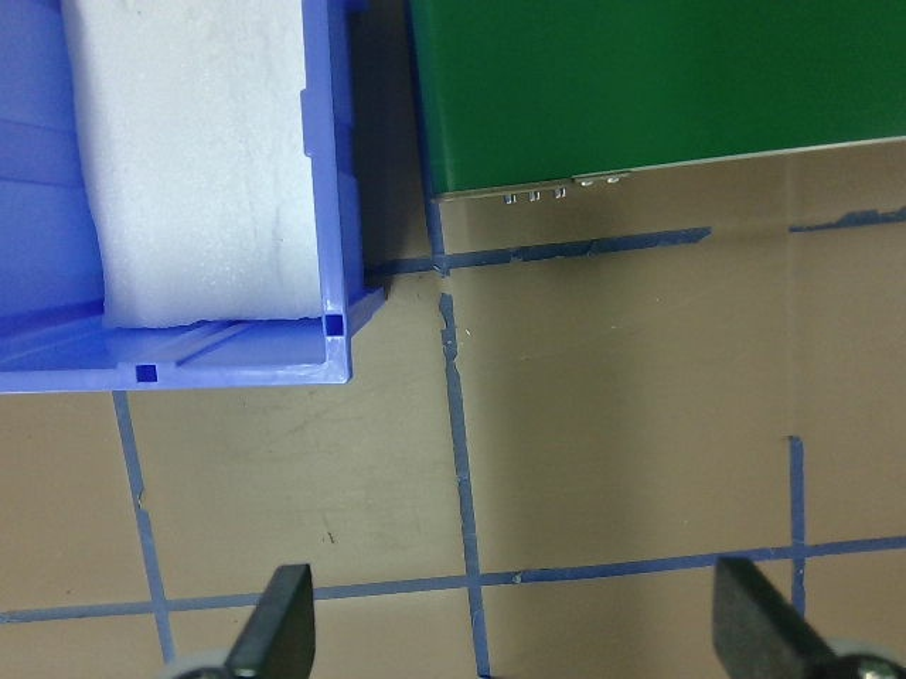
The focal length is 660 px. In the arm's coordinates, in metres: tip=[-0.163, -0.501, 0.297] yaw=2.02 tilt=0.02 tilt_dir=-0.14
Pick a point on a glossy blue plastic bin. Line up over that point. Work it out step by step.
Glossy blue plastic bin: at (54, 343)
Spot straight below the gripper: (482, 368)
Error right in the picture: about -0.244 m
Error up in the picture: about 0.033 m
Picture right, in the arm's axes = (cos(yaw), sin(yaw)) = (cos(2.02), sin(2.02)) = (-0.434, 0.901)
Picture up, in the arm's axes = (-sin(yaw), cos(yaw)) = (-0.901, -0.434)
Move = error right * picture right + error up * picture up = -0.244 * (-0.434, 0.901) + 0.033 * (-0.901, -0.434) = (0.076, -0.234) m
Target = tip + move = (-0.163, -0.501) + (0.076, -0.234) = (-0.087, -0.735) m
Length of the move = sqrt(0.076^2 + (-0.234)^2) = 0.246 m
Lined up already (within 0.02 m)? 0.246 >= 0.02, so no
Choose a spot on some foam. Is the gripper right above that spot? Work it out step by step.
Foam: at (196, 169)
Spot straight below the gripper: (482, 368)
Error right in the picture: about -0.174 m
Error up in the picture: about 0.134 m
Picture right, in the arm's axes = (cos(yaw), sin(yaw)) = (cos(2.02), sin(2.02)) = (-0.434, 0.901)
Picture up, in the arm's axes = (-sin(yaw), cos(yaw)) = (-0.901, -0.434)
Move = error right * picture right + error up * picture up = -0.174 * (-0.434, 0.901) + 0.134 * (-0.901, -0.434) = (-0.045, -0.215) m
Target = tip + move = (-0.163, -0.501) + (-0.045, -0.215) = (-0.208, -0.716) m
Length of the move = sqrt((-0.045)^2 + (-0.215)^2) = 0.220 m
Lined up (within 0.02 m)? 0.220 >= 0.02, so no
